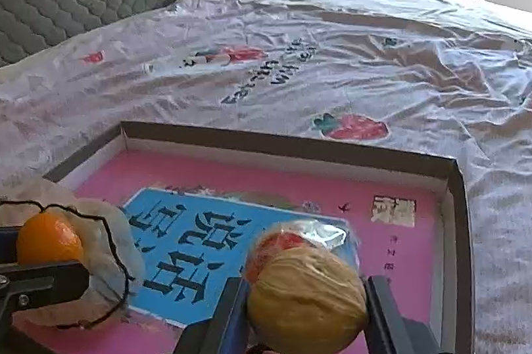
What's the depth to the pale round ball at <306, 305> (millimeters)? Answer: 99mm
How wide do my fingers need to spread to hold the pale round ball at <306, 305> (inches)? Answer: 1.2in
